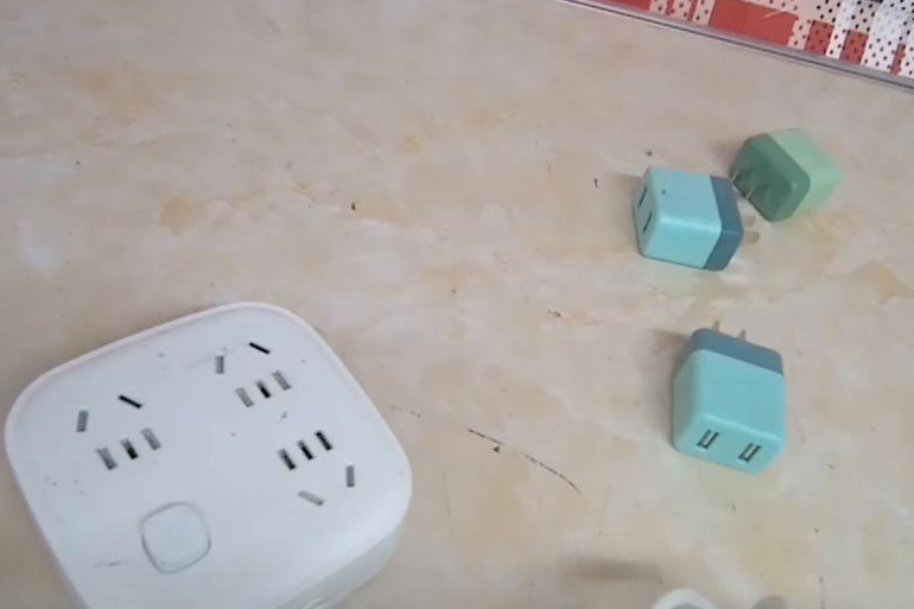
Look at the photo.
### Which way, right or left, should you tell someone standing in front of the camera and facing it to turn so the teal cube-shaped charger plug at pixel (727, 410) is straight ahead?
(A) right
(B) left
(B)

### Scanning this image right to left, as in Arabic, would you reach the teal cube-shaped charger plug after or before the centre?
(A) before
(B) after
(A)

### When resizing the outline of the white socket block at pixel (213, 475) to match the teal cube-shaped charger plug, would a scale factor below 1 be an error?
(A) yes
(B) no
(B)

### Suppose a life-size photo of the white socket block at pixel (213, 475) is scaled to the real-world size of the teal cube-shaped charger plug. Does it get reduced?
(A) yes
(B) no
(A)

